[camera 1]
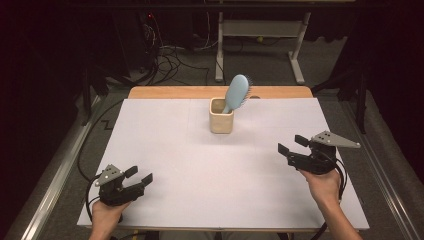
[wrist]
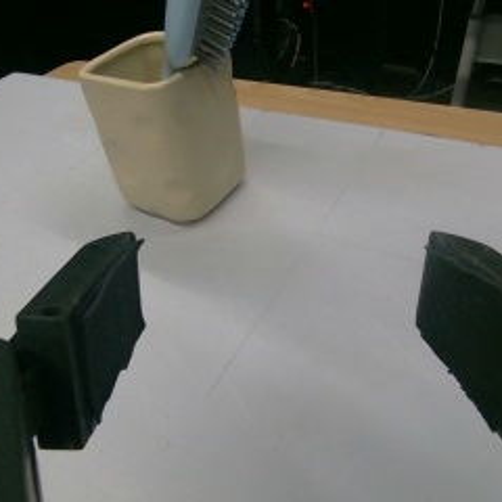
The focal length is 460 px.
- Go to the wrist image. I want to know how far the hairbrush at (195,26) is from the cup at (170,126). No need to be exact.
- It comes to 59 mm.
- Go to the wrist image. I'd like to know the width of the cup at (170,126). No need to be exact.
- Best guess: 96 mm.
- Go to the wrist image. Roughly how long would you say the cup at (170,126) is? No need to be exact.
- Best guess, 136 mm.
